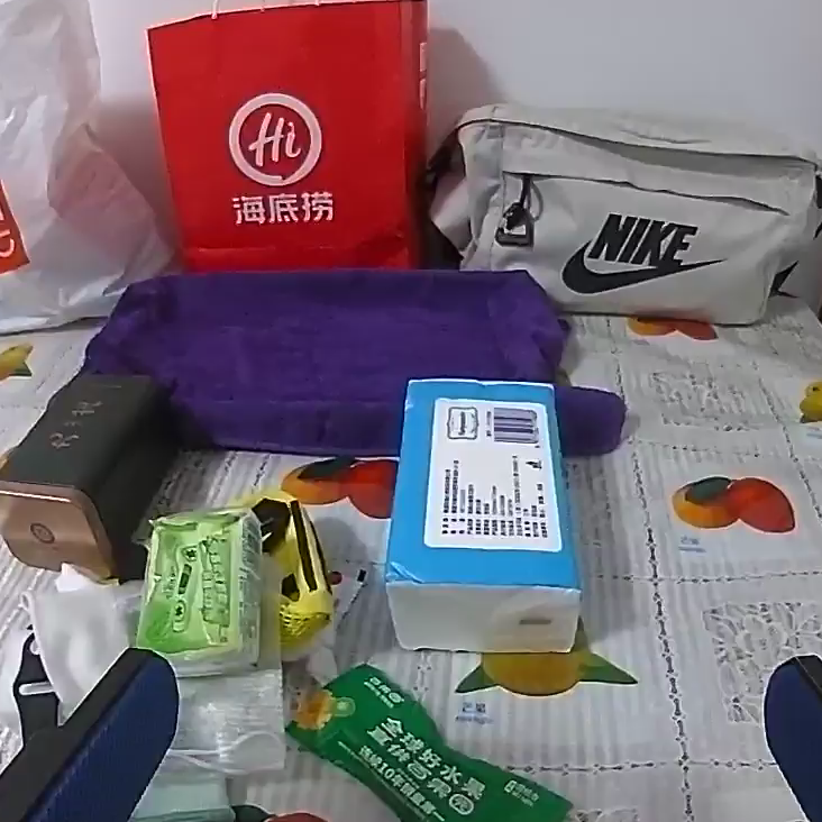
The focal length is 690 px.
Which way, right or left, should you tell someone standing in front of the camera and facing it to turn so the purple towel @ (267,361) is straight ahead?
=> Right
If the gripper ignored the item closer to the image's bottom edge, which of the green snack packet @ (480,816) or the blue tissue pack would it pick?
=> The blue tissue pack
